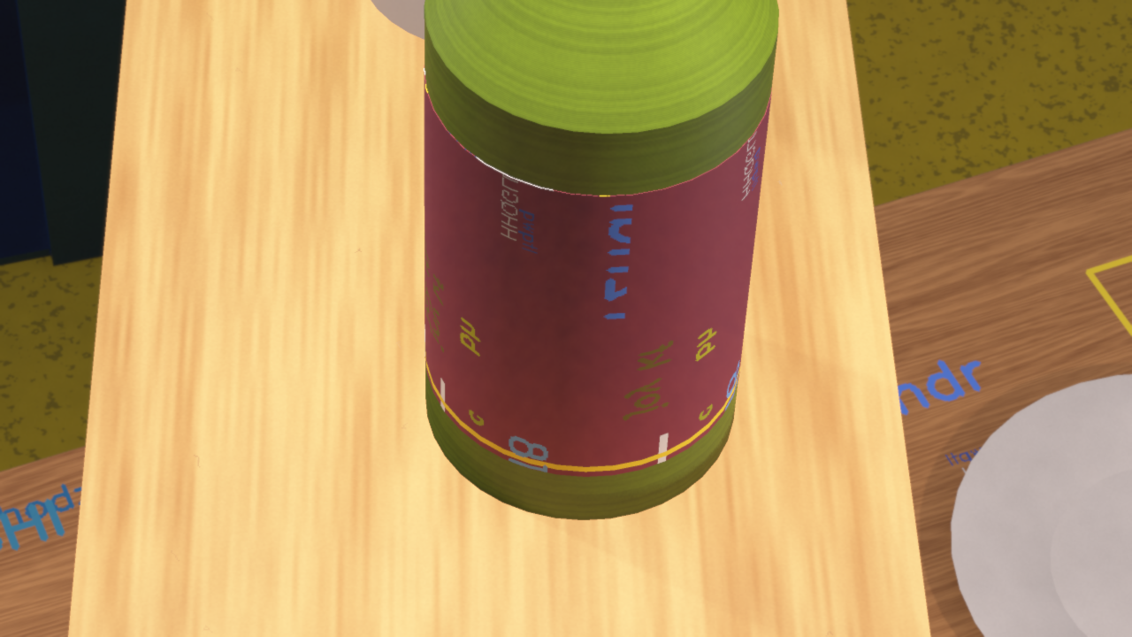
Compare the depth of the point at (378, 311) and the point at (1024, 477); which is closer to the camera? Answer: The point at (378, 311).
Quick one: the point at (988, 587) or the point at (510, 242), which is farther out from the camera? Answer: The point at (988, 587).
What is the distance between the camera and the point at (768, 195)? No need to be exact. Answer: Around 72 centimeters.
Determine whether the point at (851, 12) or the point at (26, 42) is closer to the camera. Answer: The point at (26, 42).
